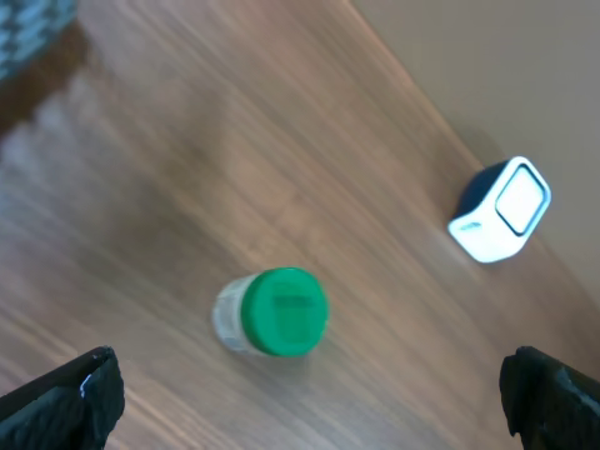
How far is the jar near (278, 311) from the spot at (28, 298)? A rough figure will do. (Use 'None' if it's out of view.)
~17 centimeters
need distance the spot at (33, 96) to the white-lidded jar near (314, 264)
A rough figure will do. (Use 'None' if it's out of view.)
None
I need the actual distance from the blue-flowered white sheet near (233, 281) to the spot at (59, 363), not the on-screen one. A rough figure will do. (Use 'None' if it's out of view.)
None
If you measured straight from the spot at (194, 376) to the spot at (169, 49) with a ruler, what would you get? A rough figure will do.
~30 centimeters
